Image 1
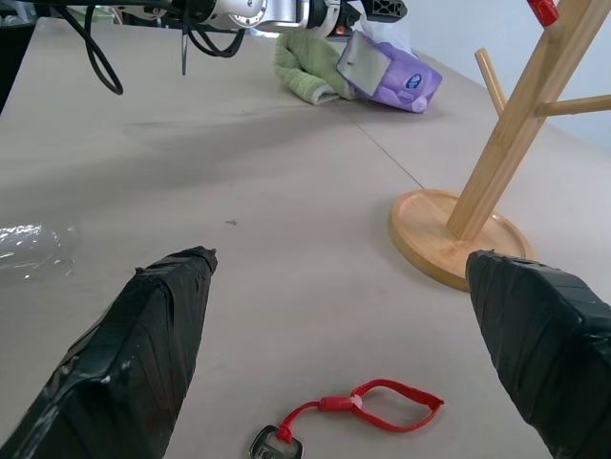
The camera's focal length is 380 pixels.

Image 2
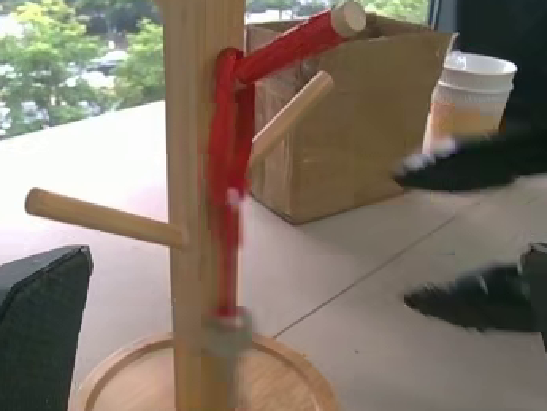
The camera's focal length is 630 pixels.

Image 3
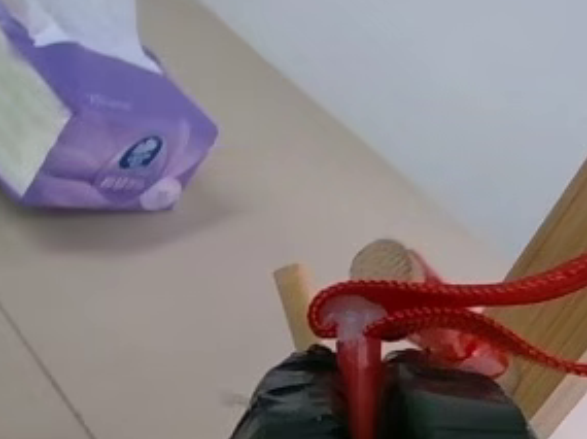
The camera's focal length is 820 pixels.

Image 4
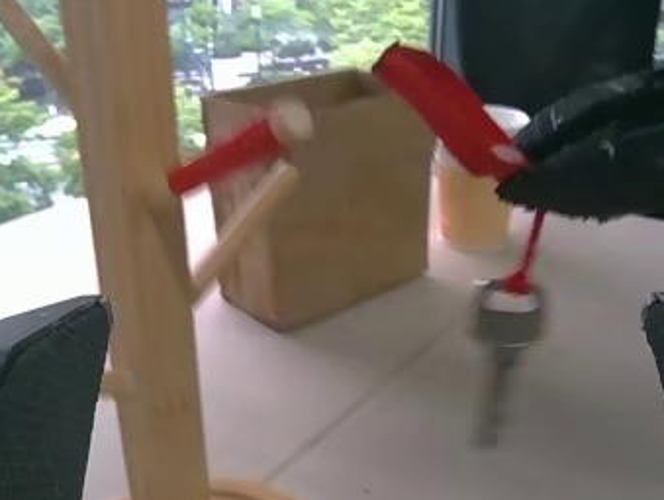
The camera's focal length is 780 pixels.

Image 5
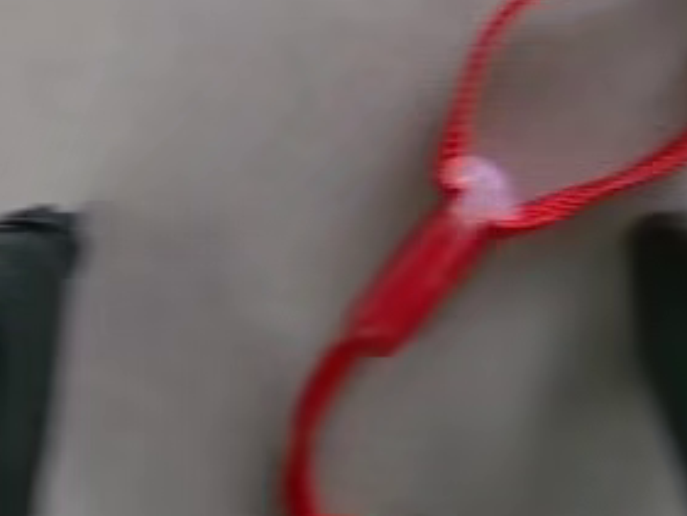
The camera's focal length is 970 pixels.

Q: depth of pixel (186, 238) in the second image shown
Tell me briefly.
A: Somewhere near 25 cm.
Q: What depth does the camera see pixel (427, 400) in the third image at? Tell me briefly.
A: 7 cm, roughly.
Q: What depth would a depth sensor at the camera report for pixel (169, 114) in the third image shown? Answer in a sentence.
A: It's roughly 42 cm from the lens.
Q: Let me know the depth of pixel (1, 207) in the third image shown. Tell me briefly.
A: 42 cm from the camera.
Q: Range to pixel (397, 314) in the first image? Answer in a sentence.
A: The depth is 26 cm.
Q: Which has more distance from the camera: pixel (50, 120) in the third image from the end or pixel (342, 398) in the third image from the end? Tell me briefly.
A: pixel (50, 120) in the third image from the end
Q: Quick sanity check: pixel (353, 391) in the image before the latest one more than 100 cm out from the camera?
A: No.
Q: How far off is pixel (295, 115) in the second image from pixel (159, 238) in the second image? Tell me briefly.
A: Close to 7 cm.
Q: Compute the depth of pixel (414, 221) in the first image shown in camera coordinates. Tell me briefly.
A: Approximately 33 cm.
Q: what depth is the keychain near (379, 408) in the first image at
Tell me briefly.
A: 20 cm, roughly.
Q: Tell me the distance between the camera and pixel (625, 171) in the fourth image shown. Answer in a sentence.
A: It's about 20 cm away.
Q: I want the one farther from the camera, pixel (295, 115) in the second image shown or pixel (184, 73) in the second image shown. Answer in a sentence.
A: Pixel (295, 115) in the second image shown is further away.
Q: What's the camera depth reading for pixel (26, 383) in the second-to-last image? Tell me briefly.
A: Roughly 7 cm from the viewpoint.
